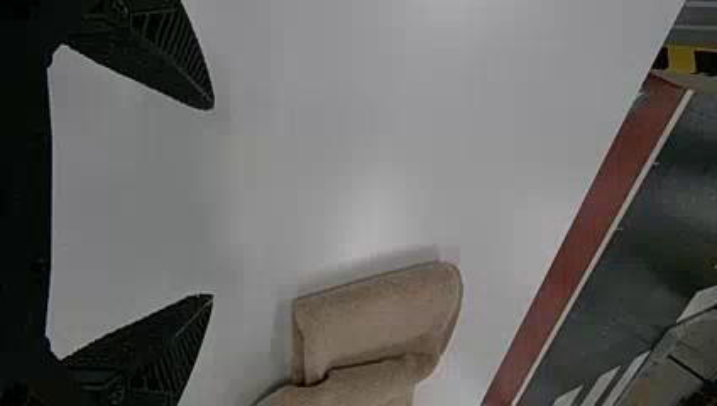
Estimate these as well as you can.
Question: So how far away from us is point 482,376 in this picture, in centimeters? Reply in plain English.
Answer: The distance between the lens and point 482,376 is 59.1 cm.

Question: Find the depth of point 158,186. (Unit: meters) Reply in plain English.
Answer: The depth of point 158,186 is 0.224 m.

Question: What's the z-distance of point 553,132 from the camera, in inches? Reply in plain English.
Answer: Along the camera's viewing axis, point 553,132 is 15.6 in out.

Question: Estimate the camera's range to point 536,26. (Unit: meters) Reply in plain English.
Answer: Point 536,26 sits 0.316 m from the camera.

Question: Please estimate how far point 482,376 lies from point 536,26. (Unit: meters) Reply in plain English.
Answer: The distance separating point 482,376 and point 536,26 is roughly 0.518 m.

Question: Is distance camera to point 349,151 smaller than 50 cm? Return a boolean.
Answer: True

